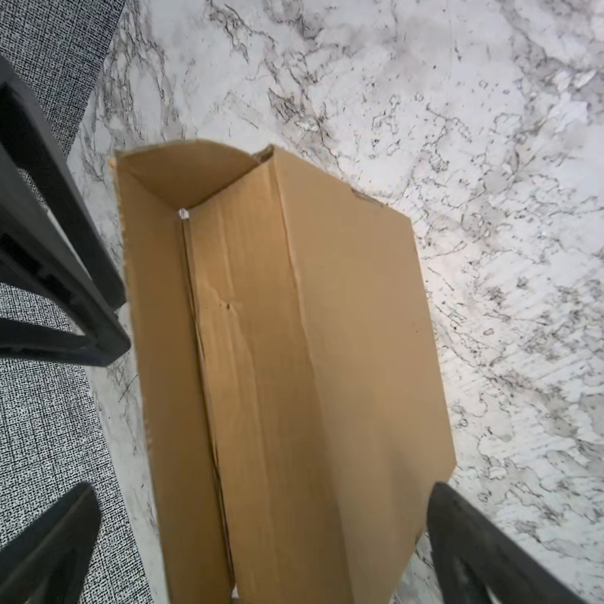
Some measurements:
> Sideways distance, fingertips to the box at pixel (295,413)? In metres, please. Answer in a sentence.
Centering the tool tip on the box at pixel (295,413) calls for a sideways translation of 0.013 m right.
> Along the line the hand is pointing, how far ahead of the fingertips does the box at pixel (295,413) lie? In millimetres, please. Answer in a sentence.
To be level with the box at pixel (295,413), the gripper must still advance 21 mm.
